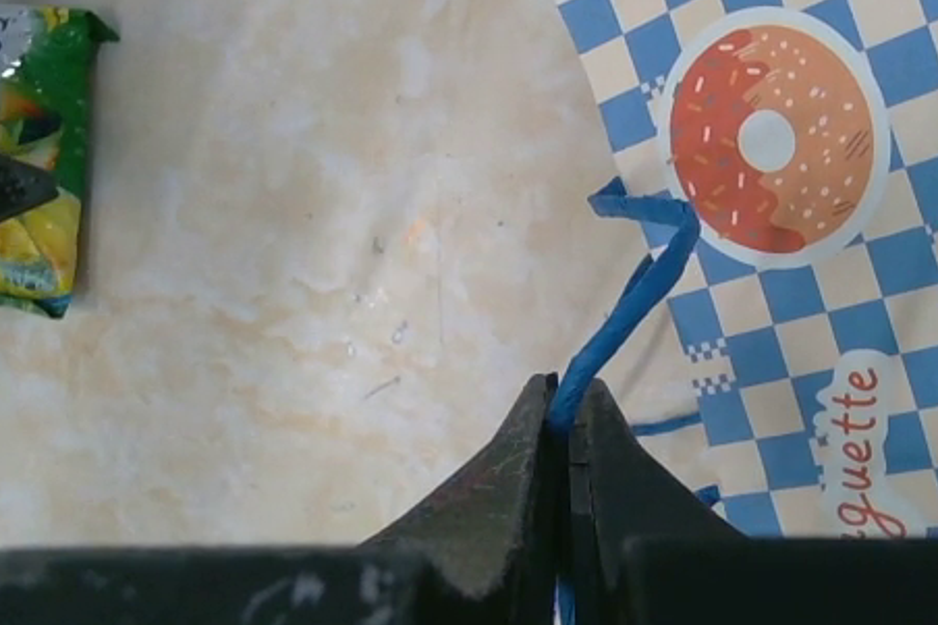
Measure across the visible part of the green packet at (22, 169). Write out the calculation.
Physical size: about 13.9 cm
Edges: (22, 7), (22, 308)
Size in the image = 308 - 7 = 301 px
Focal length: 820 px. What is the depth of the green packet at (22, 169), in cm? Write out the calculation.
Distance = focal length * physical size / size in the image = 820 * 13.9 / 301 = 37.9 cm
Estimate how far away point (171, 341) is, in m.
0.377
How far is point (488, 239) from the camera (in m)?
0.334
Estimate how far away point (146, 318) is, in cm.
38.1
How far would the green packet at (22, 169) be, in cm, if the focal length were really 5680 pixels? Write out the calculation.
Distance = focal length * physical size / size in the image = 5680 * 13.9 / 301 = 262.3 cm
